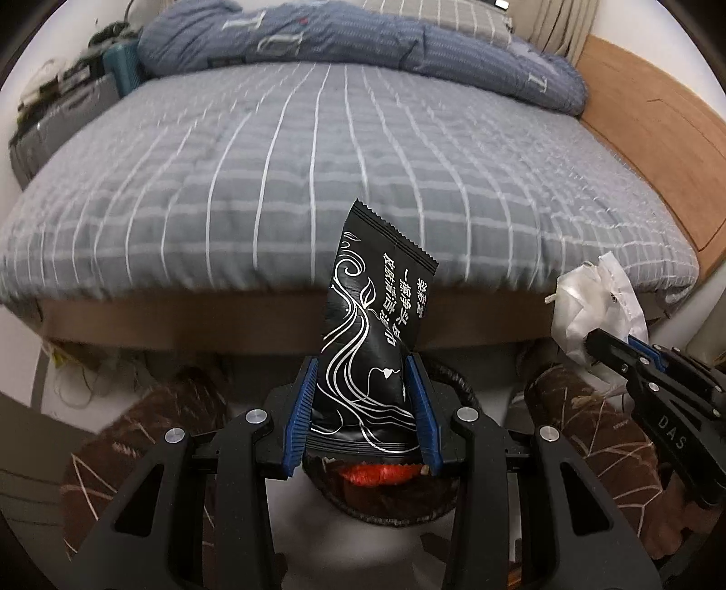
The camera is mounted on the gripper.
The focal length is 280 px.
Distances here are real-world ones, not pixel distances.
**Question:** What's the straight distance from the spot at column 439, row 184 over to the spot at column 225, row 392? Reply in plain English.
**Answer:** roughly 24.3 inches

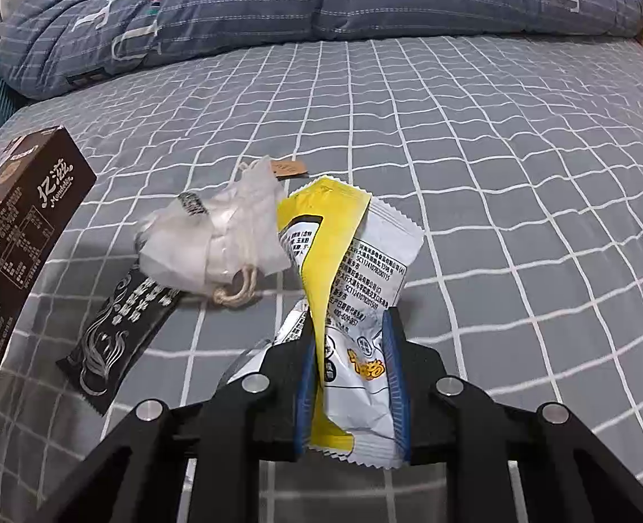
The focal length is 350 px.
**Question:** What's the straight distance from the spot at column 526, row 262 over to the spot at column 613, row 393? Reply in plain English.
**Answer:** roughly 4.0 inches

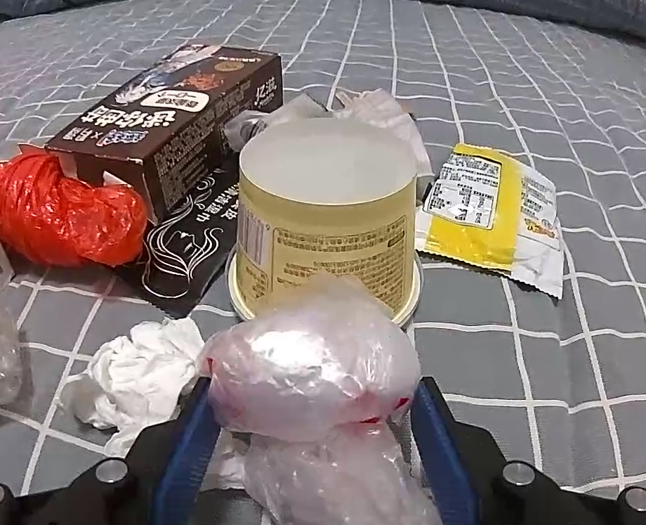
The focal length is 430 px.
**Question:** What's the straight distance from the spot at column 553, row 439 over to the spot at column 480, row 199? Reply in plain English.
**Answer:** roughly 5.2 inches

